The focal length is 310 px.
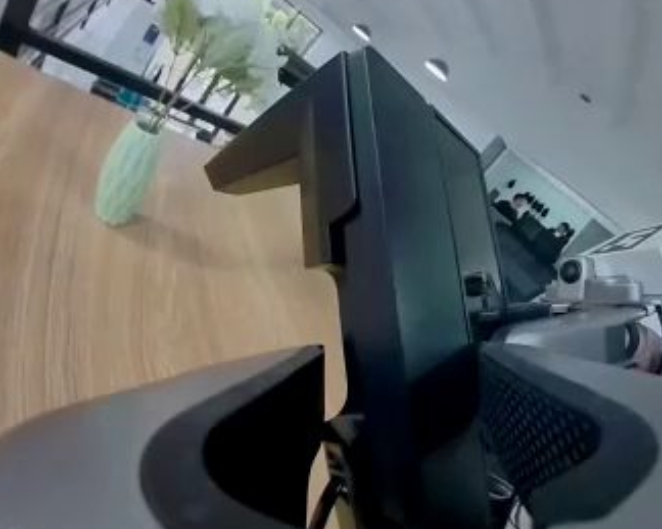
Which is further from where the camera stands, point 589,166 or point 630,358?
point 589,166

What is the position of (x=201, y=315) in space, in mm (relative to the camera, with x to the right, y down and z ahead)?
(-146, 60, 355)

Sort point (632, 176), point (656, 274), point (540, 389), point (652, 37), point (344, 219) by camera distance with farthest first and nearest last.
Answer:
1. point (632, 176)
2. point (652, 37)
3. point (656, 274)
4. point (344, 219)
5. point (540, 389)

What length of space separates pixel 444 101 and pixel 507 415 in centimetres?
657.6

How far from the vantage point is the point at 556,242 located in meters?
1.481

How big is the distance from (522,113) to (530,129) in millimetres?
346

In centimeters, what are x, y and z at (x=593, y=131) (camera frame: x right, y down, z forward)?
(427.8, -206.1, 358.2)

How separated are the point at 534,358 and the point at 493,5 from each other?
524.4 centimetres

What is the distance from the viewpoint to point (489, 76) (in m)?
4.510

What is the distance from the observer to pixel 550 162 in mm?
4279

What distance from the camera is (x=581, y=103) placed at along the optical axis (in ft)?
11.857

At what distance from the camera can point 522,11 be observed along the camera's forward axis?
2.742 metres

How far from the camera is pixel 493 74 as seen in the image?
4.455 metres

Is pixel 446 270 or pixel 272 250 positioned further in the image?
pixel 272 250

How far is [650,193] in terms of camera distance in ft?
10.234

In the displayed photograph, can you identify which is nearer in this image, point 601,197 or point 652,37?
point 652,37

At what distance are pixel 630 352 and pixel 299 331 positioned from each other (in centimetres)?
37.0

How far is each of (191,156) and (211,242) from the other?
0.236m

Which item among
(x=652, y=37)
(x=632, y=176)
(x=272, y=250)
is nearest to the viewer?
(x=272, y=250)

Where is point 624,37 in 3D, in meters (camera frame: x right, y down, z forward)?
(3.142, -2.399, 1.805)

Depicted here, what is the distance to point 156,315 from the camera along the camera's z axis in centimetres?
31.8

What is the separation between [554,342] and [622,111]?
5439 millimetres

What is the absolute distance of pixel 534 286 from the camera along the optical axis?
1.546 meters
